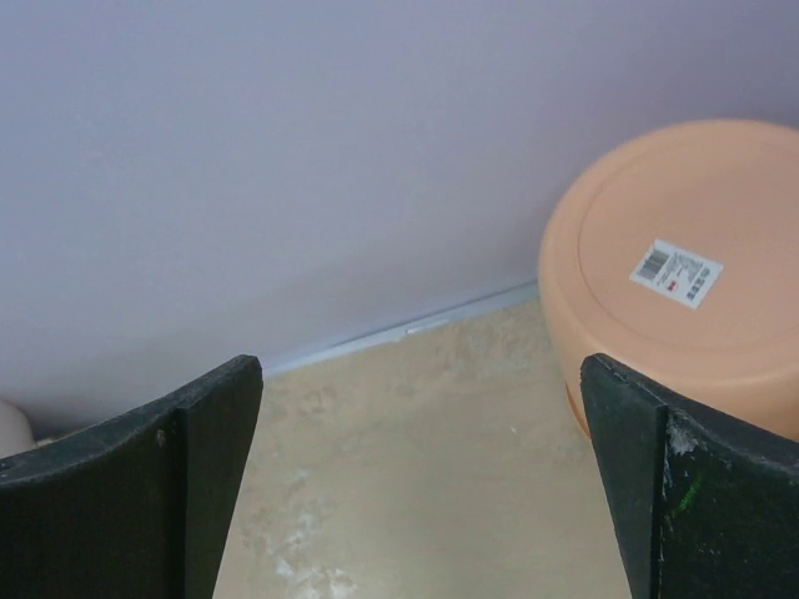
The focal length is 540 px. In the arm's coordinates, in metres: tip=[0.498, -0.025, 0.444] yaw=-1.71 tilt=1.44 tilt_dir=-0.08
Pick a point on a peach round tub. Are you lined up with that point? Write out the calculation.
Peach round tub: pixel (722, 275)
Going straight down, the gripper lands at: (600, 545)
Error right in the image ≈ 0.114 m
Error up in the image ≈ 0.111 m
Image right, in the arm's axes = (cos(yaw), sin(yaw)) = (cos(-1.71), sin(-1.71)) = (-0.139, -0.990)
Image up, in the arm's axes = (-sin(yaw), cos(yaw)) = (0.990, -0.139)
Move = error right · image right + error up · image up = 0.114 · (-0.139, -0.990) + 0.111 · (0.990, -0.139) = (0.094, -0.128) m
Goal = tip + move = (0.498, -0.025) + (0.094, -0.128) = (0.592, -0.153) m
Distance to move = √(0.094² + (-0.128)²) = 0.159 m
Lined up (within 0.02 m)? 0.159 ≥ 0.02, so no
